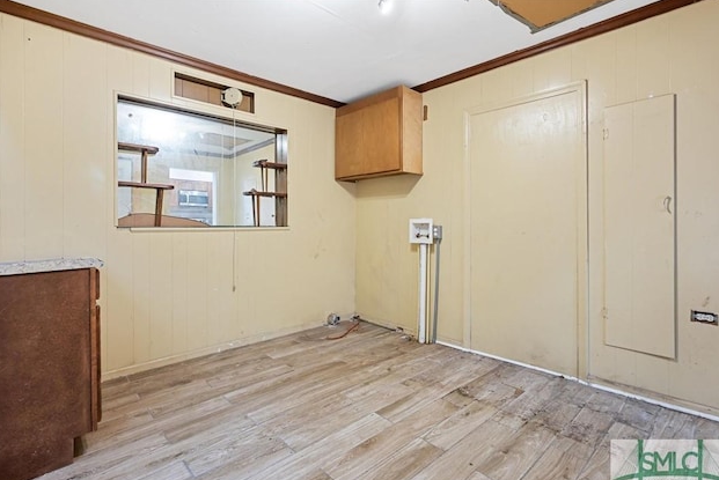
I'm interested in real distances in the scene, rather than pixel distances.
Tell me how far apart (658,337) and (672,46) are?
1.75m

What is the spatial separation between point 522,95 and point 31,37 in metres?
3.36

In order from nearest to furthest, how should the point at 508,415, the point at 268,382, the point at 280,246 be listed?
the point at 508,415
the point at 268,382
the point at 280,246

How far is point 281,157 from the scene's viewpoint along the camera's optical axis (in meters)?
3.53

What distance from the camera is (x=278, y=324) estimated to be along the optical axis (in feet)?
11.3

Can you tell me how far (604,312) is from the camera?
2354mm

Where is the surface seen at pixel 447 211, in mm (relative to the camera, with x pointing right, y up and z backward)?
(811, 266, -3240)

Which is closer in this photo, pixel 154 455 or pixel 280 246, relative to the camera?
pixel 154 455

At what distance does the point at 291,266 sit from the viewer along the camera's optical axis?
11.6 feet

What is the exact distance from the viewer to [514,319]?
2797mm

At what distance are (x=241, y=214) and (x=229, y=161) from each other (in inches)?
19.3

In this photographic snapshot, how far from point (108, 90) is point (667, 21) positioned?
3.65 metres

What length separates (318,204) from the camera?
3.76 m

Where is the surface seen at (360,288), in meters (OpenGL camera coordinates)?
(0.01, -0.57, -4.08)

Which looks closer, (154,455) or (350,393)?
(154,455)

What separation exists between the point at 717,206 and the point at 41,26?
4179mm

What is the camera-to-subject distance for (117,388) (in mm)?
2371

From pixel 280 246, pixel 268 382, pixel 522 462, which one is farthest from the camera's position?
pixel 280 246

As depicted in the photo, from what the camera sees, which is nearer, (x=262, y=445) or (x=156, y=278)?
(x=262, y=445)

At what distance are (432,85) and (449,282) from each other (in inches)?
72.7

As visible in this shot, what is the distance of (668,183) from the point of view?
2096 millimetres

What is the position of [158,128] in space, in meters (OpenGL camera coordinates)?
(-1.60, 0.88, -2.79)

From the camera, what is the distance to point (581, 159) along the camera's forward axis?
243 cm
